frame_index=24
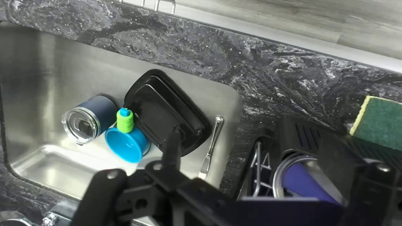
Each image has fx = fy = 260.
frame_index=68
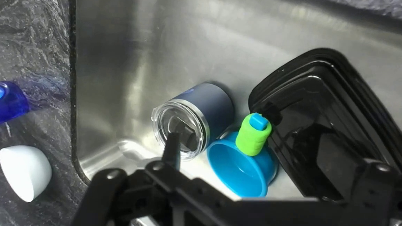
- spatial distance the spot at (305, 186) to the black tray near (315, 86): 0.13 m
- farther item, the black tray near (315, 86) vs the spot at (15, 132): the spot at (15, 132)
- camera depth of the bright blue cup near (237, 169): 0.41 m
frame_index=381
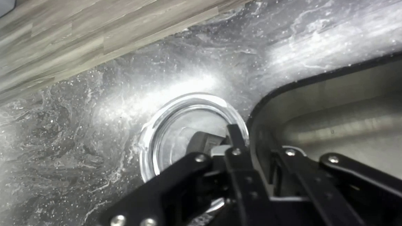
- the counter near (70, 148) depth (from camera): 0.27 m
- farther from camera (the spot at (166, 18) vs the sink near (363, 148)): the spot at (166, 18)
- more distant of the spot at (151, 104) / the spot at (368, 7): the spot at (151, 104)
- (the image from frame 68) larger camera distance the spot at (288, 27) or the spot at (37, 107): the spot at (37, 107)
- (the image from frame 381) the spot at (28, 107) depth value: 0.32 m
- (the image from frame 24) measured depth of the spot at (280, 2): 0.46 m
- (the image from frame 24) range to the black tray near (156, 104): 0.57 m
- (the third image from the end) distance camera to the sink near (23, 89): 0.64 m
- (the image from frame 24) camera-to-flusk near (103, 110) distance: 0.61 m
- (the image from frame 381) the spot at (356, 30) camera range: 0.18 m
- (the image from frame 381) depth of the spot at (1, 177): 0.30 m
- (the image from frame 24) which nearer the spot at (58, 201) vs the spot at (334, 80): the spot at (334, 80)
